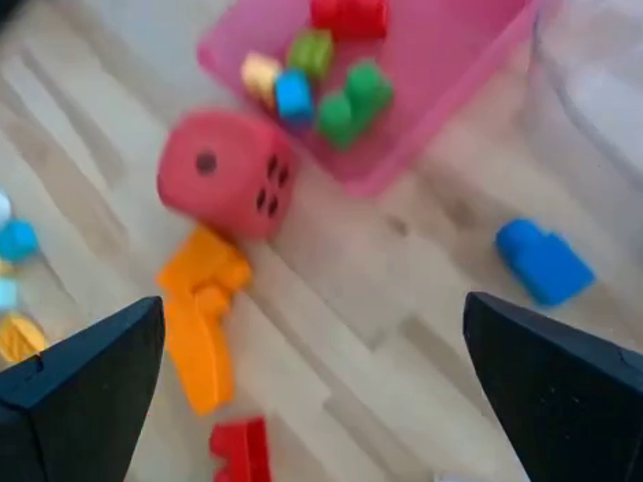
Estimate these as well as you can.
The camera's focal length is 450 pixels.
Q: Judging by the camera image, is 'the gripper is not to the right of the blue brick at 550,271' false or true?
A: true
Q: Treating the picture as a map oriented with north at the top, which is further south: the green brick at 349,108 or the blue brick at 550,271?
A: the blue brick
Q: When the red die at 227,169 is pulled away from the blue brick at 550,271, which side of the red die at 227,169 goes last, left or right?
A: right
